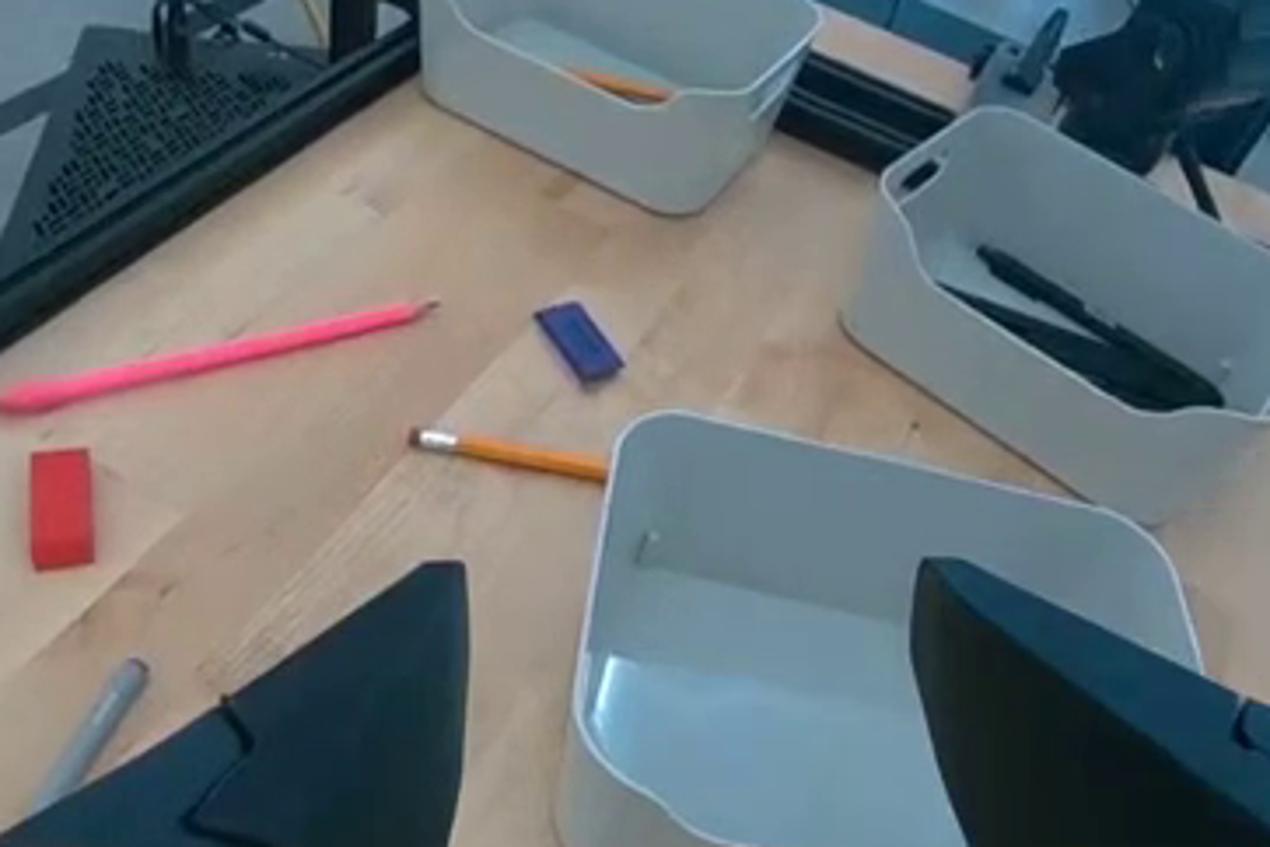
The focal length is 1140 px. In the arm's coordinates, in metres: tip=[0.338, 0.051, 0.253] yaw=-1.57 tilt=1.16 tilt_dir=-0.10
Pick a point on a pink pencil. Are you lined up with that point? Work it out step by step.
Pink pencil: at (43, 393)
Spot straight below the gripper: below the image
Offset right in the image ≈ -0.175 m
Offset up in the image ≈ 0.255 m
Image right, in the arm's axes = (cos(yaw), sin(yaw)) = (cos(-1.57), sin(-1.57)) = (0.001, -1.000)
Image up, in the arm's axes = (-sin(yaw), cos(yaw)) = (1.000, 0.001)
Move = offset right × image right + offset up × image up = -0.175 × (0.001, -1.000) + 0.255 × (1.000, 0.001) = (0.255, 0.175) m
Target = tip + move = (0.338, 0.051) + (0.255, 0.175) = (0.593, 0.226) m
Distance to move = √(0.255² + 0.175²) = 0.309 m
Lined up (within 0.02 m)? 0.309 ≥ 0.02, so no
